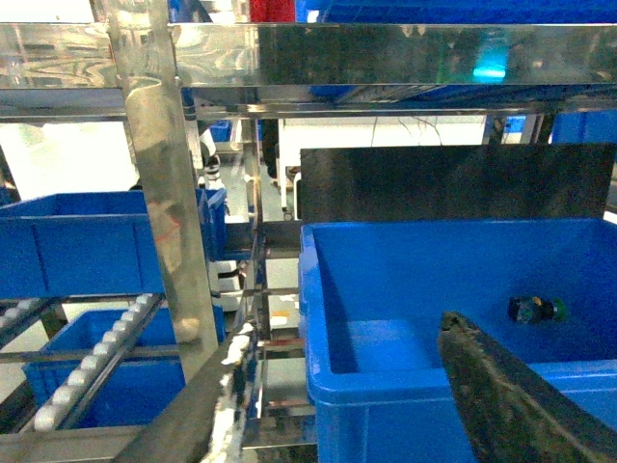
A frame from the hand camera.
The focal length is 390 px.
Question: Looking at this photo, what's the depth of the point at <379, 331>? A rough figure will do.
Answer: 604 millimetres

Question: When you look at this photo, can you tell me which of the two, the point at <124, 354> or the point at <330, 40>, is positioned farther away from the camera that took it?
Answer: the point at <124, 354>

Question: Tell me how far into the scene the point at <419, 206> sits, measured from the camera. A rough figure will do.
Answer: 592 millimetres

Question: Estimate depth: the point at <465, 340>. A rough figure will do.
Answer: 87 millimetres

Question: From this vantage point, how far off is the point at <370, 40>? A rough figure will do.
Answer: 235 millimetres

